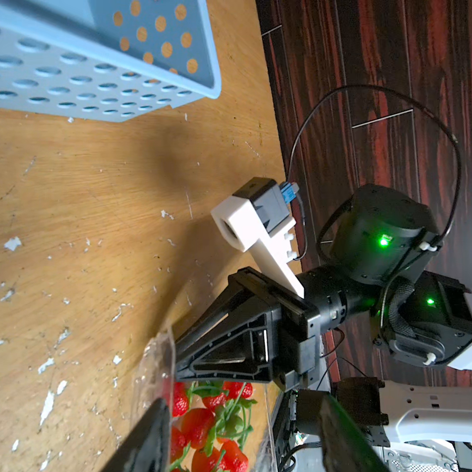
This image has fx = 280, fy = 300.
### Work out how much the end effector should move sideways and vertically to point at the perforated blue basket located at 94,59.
55 mm to the left, 101 mm up

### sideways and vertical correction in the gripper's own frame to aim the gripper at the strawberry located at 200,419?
27 mm to the left, 120 mm down

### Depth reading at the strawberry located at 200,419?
217 mm

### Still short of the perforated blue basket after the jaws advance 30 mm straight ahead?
yep

